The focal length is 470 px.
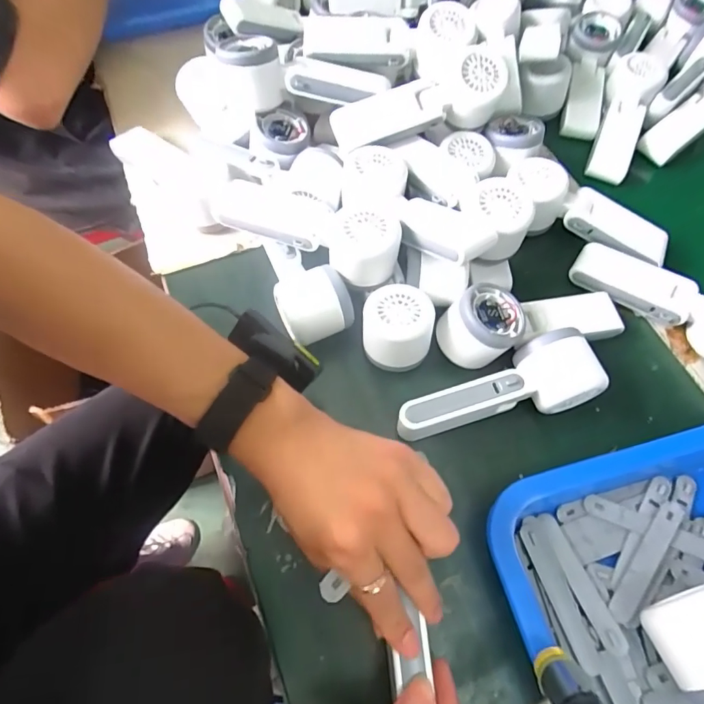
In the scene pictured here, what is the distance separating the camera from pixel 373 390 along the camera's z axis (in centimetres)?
41.9

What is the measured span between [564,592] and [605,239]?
316 millimetres

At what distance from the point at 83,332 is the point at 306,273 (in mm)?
184

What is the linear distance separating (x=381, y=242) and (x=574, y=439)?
0.748ft

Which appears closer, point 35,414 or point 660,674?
point 660,674

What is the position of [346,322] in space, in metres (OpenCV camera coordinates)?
(-0.005, -0.025, 0.407)

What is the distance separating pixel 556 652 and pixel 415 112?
437mm

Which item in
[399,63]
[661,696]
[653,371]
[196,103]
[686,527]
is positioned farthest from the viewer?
[196,103]

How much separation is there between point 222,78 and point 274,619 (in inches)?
19.33

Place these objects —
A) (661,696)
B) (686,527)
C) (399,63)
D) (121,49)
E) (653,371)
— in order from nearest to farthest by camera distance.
(661,696) < (686,527) < (653,371) < (399,63) < (121,49)

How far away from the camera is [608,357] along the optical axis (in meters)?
0.426

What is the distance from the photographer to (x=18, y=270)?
27.4cm

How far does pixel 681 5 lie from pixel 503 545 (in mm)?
723

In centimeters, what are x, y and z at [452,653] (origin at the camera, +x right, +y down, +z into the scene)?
(6.8, 20.4, 31.7)

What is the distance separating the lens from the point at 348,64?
0.479 m

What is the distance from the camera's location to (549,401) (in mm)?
369

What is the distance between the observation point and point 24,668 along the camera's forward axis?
25.5 cm

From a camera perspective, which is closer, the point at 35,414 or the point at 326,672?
the point at 326,672

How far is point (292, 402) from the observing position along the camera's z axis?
0.304m

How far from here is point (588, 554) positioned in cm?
34.3

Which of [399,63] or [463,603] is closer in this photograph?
[463,603]

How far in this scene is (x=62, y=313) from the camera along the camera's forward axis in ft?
0.924

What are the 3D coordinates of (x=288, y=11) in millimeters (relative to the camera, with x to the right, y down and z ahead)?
(-77, -413, 568)
